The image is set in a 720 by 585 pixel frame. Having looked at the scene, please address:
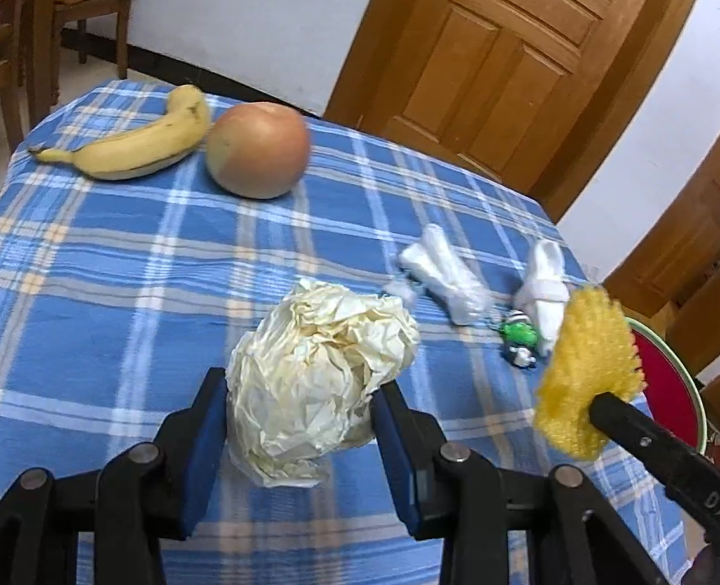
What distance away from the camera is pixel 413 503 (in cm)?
7.1

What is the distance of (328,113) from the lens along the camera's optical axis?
4.492ft

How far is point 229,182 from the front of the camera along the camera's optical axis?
0.232 m

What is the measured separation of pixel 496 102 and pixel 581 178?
0.453 metres

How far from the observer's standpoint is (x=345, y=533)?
0.146 meters

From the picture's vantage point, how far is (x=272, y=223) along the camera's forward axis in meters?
0.250

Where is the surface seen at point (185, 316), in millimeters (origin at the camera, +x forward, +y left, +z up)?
(178, 86, -12)

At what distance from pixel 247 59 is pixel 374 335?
5.173 ft

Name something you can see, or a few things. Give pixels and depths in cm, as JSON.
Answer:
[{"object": "door", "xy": [519, 17], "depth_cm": 111.5}, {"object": "checked tablecloth", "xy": [68, 316], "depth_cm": 14.8}, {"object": "crumpled paper ball", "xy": [320, 386], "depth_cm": 9.5}]

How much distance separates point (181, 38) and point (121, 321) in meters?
1.673

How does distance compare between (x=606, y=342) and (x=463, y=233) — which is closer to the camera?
(x=606, y=342)

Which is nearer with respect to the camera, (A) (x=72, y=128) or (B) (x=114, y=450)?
(B) (x=114, y=450)

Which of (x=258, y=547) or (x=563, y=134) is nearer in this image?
(x=258, y=547)

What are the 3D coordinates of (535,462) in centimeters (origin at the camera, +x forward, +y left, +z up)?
(21.4, -11.4, -10.7)

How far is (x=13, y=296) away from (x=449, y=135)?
1629mm

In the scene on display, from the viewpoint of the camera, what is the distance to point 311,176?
305 mm

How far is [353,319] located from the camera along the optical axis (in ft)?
0.341

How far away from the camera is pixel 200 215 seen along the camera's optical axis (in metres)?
0.227
